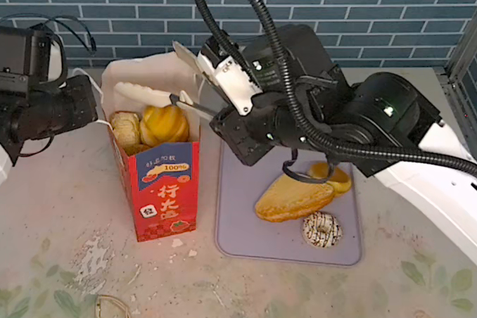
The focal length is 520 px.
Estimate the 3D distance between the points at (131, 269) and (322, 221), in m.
0.357
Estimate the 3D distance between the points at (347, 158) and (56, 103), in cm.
36.7
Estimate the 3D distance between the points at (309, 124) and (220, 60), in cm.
15.1
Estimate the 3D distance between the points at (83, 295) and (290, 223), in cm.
39.6
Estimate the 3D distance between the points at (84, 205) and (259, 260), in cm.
35.4
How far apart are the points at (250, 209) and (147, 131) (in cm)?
25.3
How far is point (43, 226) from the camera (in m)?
0.982
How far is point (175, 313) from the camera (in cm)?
87.5
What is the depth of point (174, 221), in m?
0.930
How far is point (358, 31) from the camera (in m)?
1.198
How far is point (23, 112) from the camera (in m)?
0.536
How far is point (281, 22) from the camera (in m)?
1.179
